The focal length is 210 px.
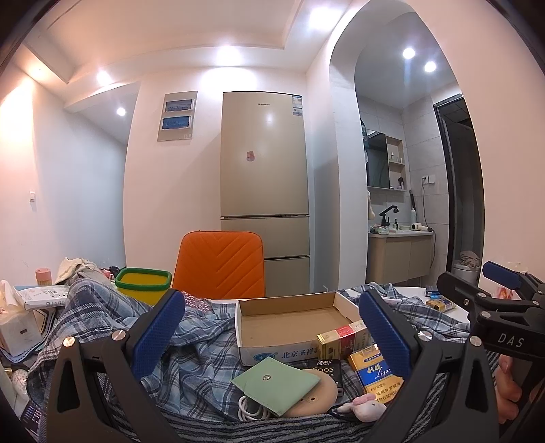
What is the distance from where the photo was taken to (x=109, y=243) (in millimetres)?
2590

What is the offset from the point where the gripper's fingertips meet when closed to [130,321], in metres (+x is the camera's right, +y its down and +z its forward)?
(-0.159, 0.069, 0.049)

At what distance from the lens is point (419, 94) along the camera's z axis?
1.526m

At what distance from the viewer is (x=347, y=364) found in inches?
10.26

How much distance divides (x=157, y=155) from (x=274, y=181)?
111.1 centimetres

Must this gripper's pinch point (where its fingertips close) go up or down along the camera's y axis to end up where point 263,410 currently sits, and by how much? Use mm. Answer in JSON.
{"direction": "down", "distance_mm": 172}

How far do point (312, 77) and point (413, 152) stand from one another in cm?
138.5

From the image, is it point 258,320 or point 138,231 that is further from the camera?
point 138,231

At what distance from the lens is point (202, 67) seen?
1521 millimetres

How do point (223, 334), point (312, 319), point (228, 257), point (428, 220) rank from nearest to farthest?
point (223, 334) < point (312, 319) < point (228, 257) < point (428, 220)

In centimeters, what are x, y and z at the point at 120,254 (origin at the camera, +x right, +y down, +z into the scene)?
(-257.4, 41.1, 284.2)

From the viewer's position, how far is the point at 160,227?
1.564 meters

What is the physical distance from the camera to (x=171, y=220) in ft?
5.184

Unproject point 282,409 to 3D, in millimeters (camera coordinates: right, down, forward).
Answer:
(10, 181, 154)

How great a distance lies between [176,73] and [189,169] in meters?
1.088

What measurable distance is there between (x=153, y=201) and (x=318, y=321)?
1632mm

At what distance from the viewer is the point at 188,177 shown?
5.199ft

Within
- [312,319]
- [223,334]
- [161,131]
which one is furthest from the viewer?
[161,131]

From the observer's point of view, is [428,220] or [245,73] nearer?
[245,73]

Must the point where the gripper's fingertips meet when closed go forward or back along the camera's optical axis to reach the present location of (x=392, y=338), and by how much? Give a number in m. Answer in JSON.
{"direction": "back", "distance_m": 0.060}

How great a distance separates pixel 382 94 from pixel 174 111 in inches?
85.43

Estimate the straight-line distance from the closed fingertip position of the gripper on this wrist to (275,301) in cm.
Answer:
35.3

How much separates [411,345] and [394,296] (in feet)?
1.696

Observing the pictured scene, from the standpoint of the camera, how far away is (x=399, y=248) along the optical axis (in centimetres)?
145.4

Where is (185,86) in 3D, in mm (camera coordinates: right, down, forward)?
(-822, -1358, 1511)

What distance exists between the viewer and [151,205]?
60.57 inches

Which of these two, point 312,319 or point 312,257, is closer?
point 312,319
